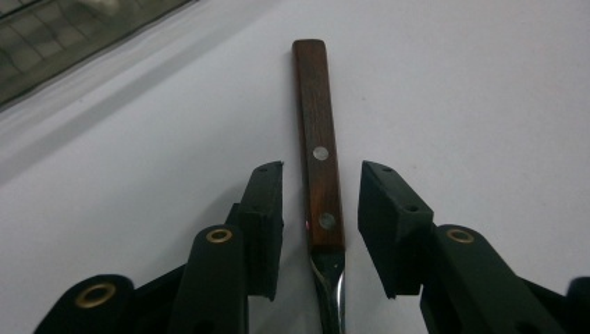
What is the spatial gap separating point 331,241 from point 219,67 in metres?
0.097

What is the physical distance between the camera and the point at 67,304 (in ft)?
0.172

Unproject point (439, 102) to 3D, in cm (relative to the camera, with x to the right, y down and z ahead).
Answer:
(6.9, -3.1, 14.5)

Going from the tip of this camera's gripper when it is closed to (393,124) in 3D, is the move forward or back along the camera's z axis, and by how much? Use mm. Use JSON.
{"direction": "forward", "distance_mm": 25}

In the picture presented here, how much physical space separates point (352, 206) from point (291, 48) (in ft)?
0.281

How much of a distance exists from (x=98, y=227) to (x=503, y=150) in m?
0.174

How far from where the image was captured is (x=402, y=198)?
76mm

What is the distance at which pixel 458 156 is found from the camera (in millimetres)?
134

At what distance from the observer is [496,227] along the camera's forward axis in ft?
0.404

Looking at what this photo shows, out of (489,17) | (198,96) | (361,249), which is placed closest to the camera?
(361,249)

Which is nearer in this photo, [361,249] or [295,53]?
[361,249]

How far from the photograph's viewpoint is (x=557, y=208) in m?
0.128

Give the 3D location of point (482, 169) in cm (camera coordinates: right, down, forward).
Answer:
(8.3, 0.1, 13.3)

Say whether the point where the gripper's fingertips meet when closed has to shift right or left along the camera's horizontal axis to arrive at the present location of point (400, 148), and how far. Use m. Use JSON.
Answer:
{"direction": "right", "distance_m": 0.037}

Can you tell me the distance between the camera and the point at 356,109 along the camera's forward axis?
0.462ft

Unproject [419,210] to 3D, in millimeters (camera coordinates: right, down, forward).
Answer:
(29, 10, 71)

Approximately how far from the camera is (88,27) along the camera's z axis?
0.130 meters

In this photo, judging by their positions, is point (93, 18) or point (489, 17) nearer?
point (93, 18)

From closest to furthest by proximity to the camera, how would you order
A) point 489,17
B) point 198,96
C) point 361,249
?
1. point 361,249
2. point 198,96
3. point 489,17

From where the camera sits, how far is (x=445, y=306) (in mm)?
61

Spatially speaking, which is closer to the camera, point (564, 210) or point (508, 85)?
point (564, 210)

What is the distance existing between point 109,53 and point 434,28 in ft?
0.552

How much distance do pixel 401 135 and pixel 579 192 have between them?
8.1 cm

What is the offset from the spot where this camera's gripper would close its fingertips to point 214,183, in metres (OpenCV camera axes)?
(-0.042, -0.001, 0.009)

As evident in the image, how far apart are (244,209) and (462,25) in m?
0.166

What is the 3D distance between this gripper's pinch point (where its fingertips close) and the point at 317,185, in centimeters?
0.3

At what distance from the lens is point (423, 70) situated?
0.152m
